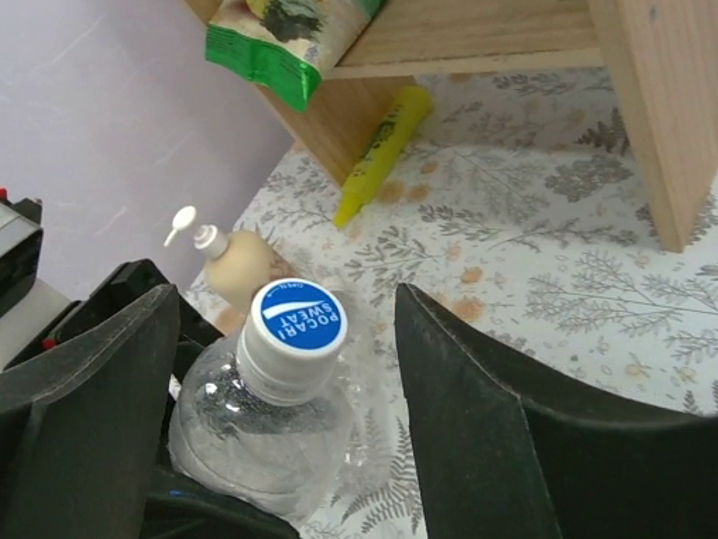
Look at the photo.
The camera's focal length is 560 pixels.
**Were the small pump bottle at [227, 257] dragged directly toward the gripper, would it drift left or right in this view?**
right

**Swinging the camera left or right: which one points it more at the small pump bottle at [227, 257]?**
left

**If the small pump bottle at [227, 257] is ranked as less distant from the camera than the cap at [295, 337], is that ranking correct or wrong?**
wrong

